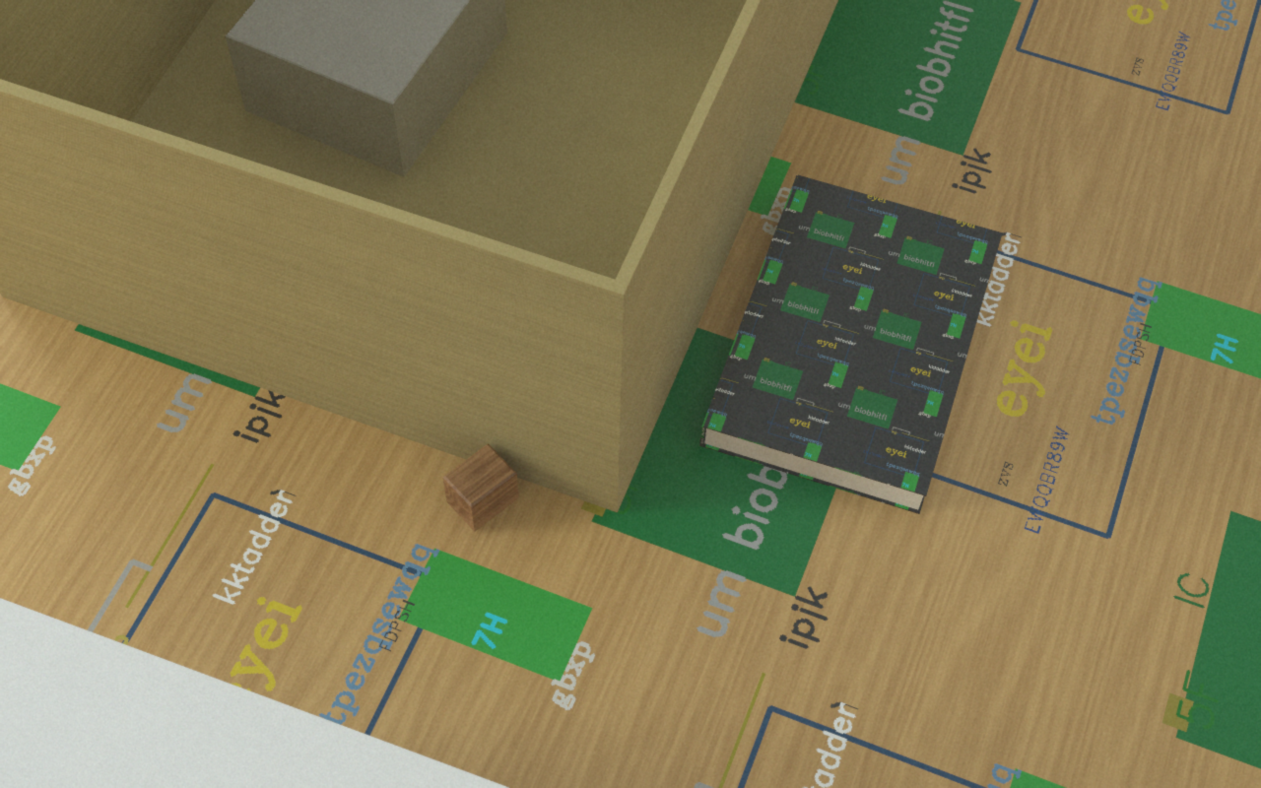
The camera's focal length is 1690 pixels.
The distance between the camera and the block seen at <481, 487> comes out to 37 inches.
Along the camera's viewing axis, the spot at pixel <918, 644> is 36 inches out.
Looking through the camera, the book seen at <853, 344> is about 39 inches away.
The distance of the block seen at <481, 487> from the book seen at <853, 344> is about 9 inches.
From the spot at pixel <894, 443> to the spot at pixel <1037, 705> it is 6 inches.
